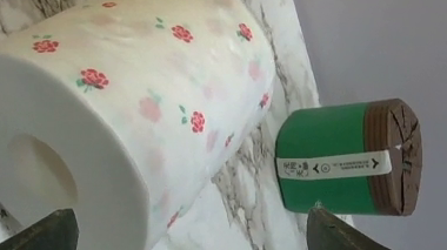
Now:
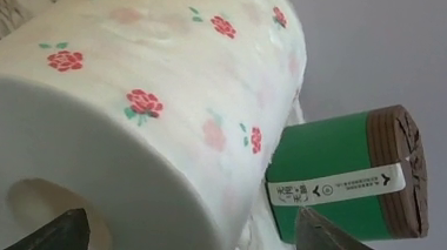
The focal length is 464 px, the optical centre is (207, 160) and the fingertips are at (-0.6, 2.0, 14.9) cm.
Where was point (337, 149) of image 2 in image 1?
[337, 134]
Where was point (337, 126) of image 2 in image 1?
[340, 113]
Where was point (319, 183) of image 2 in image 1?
[319, 162]
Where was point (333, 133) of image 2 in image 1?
[336, 119]
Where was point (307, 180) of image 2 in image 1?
[309, 158]
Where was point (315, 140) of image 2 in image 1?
[320, 124]
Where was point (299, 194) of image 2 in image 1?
[301, 169]
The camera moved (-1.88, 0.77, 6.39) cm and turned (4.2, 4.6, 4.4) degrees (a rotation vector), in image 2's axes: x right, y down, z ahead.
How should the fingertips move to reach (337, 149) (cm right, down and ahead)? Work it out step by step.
Same point in image 1: (337, 134)
Lens distortion: small
Corrected for the turn = (337, 134) rotated by (-4.2, -4.6, -4.4) degrees = (296, 160)
Shift in x = 296 - 337 = -41 px
Pixels from centre = 296 - 207 = 89 px
Depth = (focal length * move right - pixels from centre * move ahead) / shift = (464 * (-1.88) - 89 * 6.39) / (-41) = (-872.32 - 568.71) / (-41) = -1441.03 / (-41) = 35.1 cm
Right of the camera = (x - centre x) * depth / focal length = (337 - 207) * 35.1 / 464 = 9.8 cm
Down from the camera = (y - centre y) * depth / focal length = (149 - 160) * 35.1 / 464 = -0.8 cm
Offset = (right, down, depth) - fingertips = (9.8, -0.8, 35.1) - (-0.6, 2.0, 14.9) = (10.4, -2.8, 20.2) cm
Is that point where the fingertips would close? no
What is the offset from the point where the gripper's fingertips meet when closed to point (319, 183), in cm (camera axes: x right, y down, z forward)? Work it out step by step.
Same point in image 1: (319, 162)
Lens distortion: small
Corrected for the turn = (319, 162) rotated by (-4.2, -4.6, -4.4) degrees = (282, 189)
Shift in x = 282 - 319 = -37 px
Pixels from centre = 282 - 207 = 75 px
Depth = (focal length * move right - pixels from centre * move ahead) / shift = (464 * (-1.88) - 75 * 6.39) / (-37) = (-872.32 - 479.25) / (-37) = -1351.57 / (-37) = 36.5 cm
Right of the camera = (x - centre x) * depth / focal length = (319 - 207) * 36.5 / 464 = 8.8 cm
Down from the camera = (y - centre y) * depth / focal length = (183 - 160) * 36.5 / 464 = 1.8 cm
Offset = (right, down, depth) - fingertips = (8.8, 1.8, 36.5) - (-0.6, 2.0, 14.9) = (9.4, -0.2, 21.6) cm
Is that point where the fingertips would close? no
